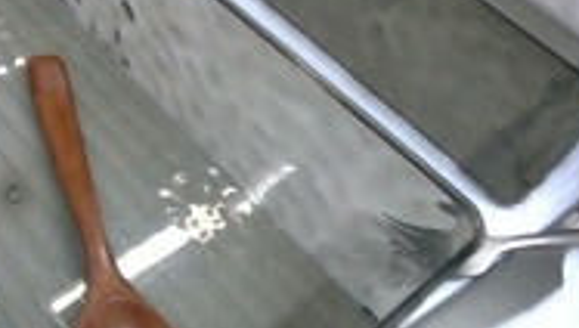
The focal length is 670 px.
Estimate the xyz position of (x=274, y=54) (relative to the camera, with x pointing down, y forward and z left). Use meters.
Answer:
(-0.037, 0.222, 0.005)

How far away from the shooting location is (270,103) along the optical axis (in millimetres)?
236

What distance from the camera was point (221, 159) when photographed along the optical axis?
0.275m

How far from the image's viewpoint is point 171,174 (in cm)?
26.8

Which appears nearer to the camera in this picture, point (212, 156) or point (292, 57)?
point (292, 57)

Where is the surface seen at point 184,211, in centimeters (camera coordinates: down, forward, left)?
(1.8, 25.9, 4.1)

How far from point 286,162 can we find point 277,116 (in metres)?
0.019

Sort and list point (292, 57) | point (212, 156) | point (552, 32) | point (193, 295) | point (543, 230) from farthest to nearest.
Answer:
point (552, 32)
point (543, 230)
point (212, 156)
point (193, 295)
point (292, 57)

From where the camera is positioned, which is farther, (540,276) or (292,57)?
(540,276)

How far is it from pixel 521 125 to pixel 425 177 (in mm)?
92

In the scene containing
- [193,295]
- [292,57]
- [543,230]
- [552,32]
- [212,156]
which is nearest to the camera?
[292,57]

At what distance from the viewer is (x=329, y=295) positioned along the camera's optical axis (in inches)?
10.02

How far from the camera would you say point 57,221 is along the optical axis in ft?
0.796

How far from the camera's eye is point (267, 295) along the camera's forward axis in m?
0.248

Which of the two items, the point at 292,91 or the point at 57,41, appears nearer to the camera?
the point at 292,91

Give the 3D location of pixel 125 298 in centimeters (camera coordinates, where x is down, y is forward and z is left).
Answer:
(4.3, 21.5, 5.3)

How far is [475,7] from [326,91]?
85 millimetres

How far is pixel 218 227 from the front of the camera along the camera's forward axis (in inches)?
10.19

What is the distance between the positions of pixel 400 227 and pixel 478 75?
0.291 feet

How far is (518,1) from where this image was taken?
402 millimetres

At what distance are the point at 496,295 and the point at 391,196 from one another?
82 millimetres

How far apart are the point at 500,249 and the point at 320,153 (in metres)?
0.099

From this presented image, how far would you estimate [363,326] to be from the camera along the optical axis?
0.250 m
